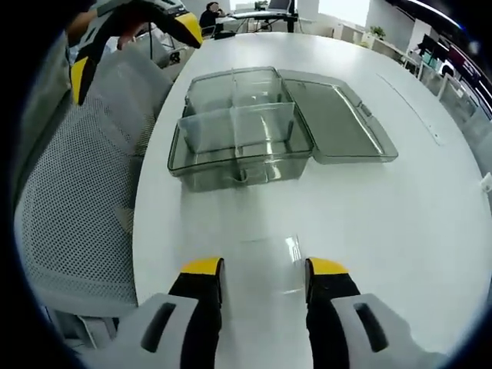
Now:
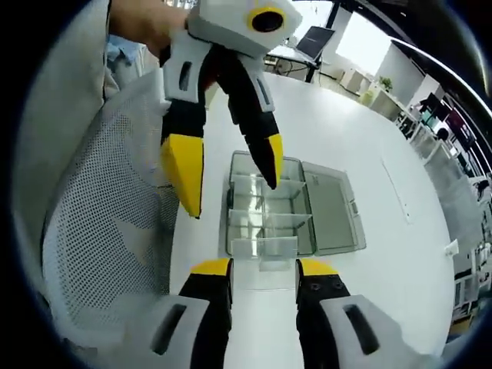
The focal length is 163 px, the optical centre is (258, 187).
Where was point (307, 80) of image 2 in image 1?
[290, 31]
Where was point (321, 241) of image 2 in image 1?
[326, 149]
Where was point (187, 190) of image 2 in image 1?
moved
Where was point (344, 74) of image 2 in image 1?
[333, 31]
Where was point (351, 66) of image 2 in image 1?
[338, 22]
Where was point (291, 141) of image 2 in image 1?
hidden
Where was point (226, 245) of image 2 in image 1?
[190, 176]
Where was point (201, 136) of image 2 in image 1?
moved
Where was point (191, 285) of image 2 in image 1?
on the gripper
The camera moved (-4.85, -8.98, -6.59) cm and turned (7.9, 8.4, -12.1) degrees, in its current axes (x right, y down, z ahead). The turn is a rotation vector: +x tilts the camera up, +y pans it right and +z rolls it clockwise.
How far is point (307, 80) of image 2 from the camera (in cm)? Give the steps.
Same point in image 1: (290, 31)
Lens distortion: too large to triangulate
Depth ~ 82.4 cm
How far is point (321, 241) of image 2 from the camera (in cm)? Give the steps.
Same point in image 1: (326, 149)
Lens distortion: too large to triangulate
Depth ~ 23.3 cm
